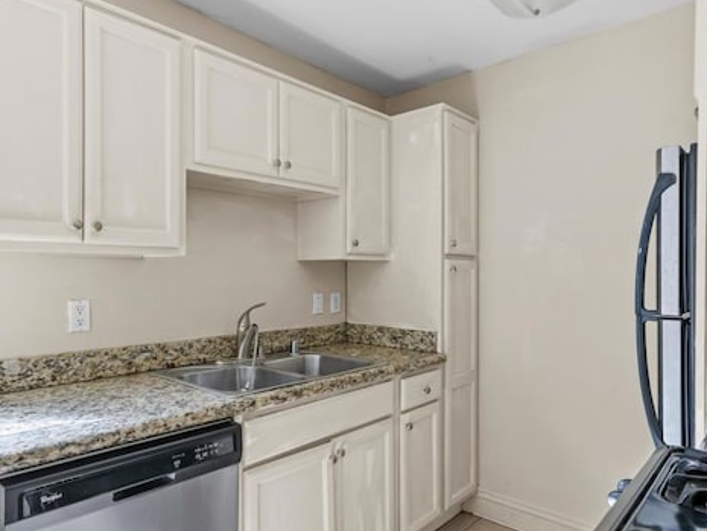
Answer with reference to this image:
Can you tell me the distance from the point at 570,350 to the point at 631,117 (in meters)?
1.12

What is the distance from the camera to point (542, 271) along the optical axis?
2566mm

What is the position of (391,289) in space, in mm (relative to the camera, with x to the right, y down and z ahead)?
(205, 137, 2715)

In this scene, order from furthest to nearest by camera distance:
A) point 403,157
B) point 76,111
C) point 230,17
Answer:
point 403,157, point 230,17, point 76,111

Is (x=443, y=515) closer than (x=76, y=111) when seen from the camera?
No

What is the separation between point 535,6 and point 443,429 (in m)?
1.98

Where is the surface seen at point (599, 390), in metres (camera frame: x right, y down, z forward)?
(1.18, 0.60, 2.40)

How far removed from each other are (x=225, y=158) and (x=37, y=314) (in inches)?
34.2

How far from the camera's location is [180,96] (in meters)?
1.74

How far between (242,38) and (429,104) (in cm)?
118

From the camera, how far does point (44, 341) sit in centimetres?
166

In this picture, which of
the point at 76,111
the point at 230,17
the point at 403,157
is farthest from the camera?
the point at 403,157

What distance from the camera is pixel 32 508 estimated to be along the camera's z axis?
3.44ft

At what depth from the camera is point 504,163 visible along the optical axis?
8.90 feet

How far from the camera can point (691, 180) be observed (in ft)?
4.79

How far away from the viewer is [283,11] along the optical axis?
7.16ft

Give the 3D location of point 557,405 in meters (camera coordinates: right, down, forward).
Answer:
(1.03, 0.71, 2.51)

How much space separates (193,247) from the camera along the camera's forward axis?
2160 mm

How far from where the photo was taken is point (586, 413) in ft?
7.97

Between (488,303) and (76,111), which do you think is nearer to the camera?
(76,111)

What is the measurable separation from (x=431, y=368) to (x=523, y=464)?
0.78 metres

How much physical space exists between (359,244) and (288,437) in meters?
1.12

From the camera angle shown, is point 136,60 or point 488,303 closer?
point 136,60
